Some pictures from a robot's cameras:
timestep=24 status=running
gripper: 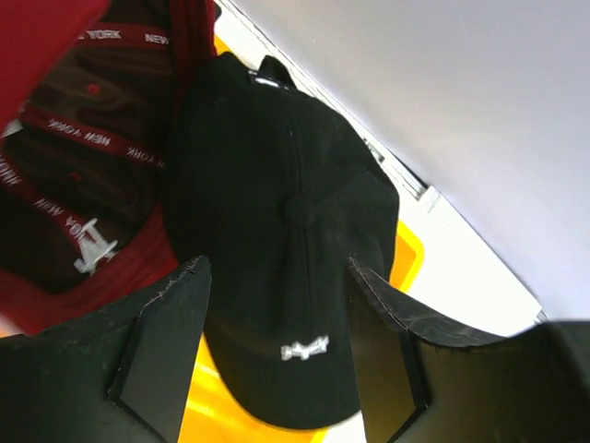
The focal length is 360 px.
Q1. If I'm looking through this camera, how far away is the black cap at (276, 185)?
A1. Approximately 17.7 cm.

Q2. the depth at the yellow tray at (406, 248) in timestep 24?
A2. Approximately 33.0 cm.

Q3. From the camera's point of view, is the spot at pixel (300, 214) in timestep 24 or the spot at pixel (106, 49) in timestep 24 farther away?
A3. The spot at pixel (106, 49) in timestep 24.

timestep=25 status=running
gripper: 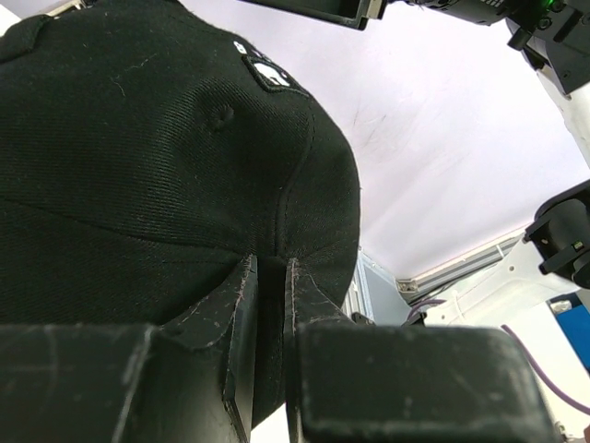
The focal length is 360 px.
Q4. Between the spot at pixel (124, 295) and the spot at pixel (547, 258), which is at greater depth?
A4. The spot at pixel (547, 258).

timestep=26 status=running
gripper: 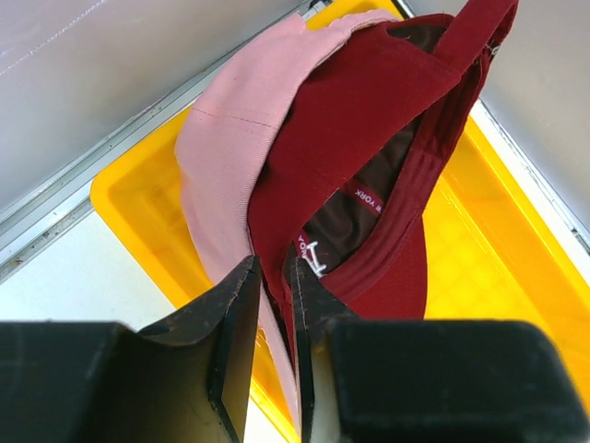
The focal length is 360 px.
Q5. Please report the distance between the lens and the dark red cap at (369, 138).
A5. Approximately 14.0 cm.

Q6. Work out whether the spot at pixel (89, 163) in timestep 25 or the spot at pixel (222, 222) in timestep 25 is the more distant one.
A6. The spot at pixel (222, 222) in timestep 25.

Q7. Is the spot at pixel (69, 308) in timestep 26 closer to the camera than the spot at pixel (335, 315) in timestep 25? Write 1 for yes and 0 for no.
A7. 0

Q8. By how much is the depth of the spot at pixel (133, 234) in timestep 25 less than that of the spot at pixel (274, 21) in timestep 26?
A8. 20.7 cm.

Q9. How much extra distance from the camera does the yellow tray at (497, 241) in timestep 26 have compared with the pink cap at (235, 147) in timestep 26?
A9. Approximately 14.3 cm.

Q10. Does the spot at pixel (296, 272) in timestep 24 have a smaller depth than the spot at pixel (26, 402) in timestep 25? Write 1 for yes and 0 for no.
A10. 0

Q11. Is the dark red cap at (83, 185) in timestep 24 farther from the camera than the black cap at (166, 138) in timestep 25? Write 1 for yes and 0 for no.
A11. 1

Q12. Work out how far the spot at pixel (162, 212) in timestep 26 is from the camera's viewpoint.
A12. Approximately 29.0 cm.

